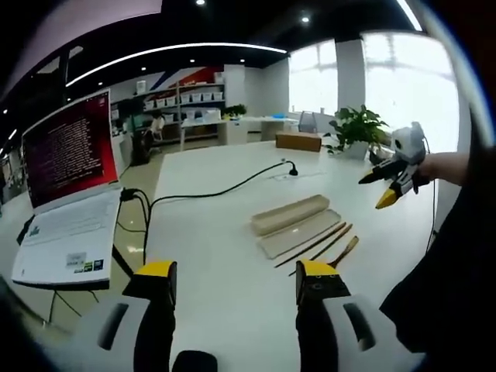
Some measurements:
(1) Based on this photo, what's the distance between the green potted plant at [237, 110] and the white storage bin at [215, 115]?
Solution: I'd say 51.2 cm.
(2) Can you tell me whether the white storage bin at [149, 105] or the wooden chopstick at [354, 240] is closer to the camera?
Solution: The wooden chopstick, I think.
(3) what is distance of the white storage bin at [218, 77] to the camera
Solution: That's 476.7 cm.
